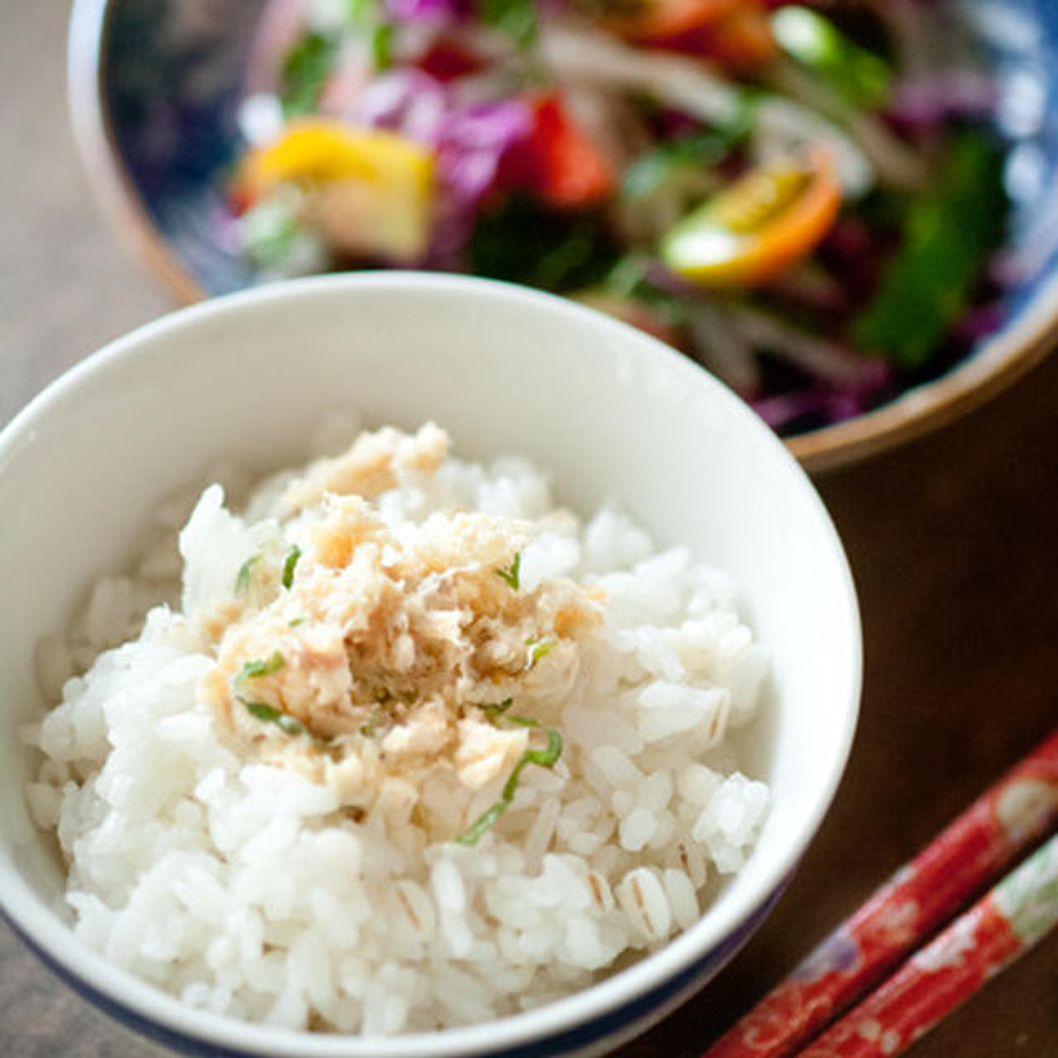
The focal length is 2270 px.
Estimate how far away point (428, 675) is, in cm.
28.1
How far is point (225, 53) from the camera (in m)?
0.459
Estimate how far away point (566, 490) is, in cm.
34.0
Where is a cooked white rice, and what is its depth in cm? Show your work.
Location: (341, 880)
Opposite edges: (43, 825), (733, 756)
Apparent size = √((733 − 43)² + (825 − 756)²) = 693 px
True size ≈ 8.6 cm
Distance = focal length × true size / apparent size = 2270 × 8.6 / 693 = 28.2 cm
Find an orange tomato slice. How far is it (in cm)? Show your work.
Location: (757, 223)
Opposite edges: (673, 270), (837, 177)
Apparent size = √((837 − 673)² + (270 − 177)²) = 189 px
True size ≈ 3.6 cm
Distance = focal length × true size / apparent size = 2270 × 3.6 / 189 = 43.2 cm
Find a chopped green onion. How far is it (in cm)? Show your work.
Location: (514, 777)
Opposite edges: (468, 843), (549, 728)
Apparent size = √((549 − 468)² + (843 − 728)²) = 141 px
True size ≈ 1.7 cm
Distance = focal length × true size / apparent size = 2270 × 1.7 / 141 = 27.4 cm
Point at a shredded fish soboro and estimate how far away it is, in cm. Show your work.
Location: (394, 638)
Opposite edges: (205, 695), (586, 589)
Apparent size = √((586 − 205)² + (695 − 589)²) = 395 px
True size ≈ 4.9 cm
Distance = focal length × true size / apparent size = 2270 × 4.9 / 395 = 28.2 cm
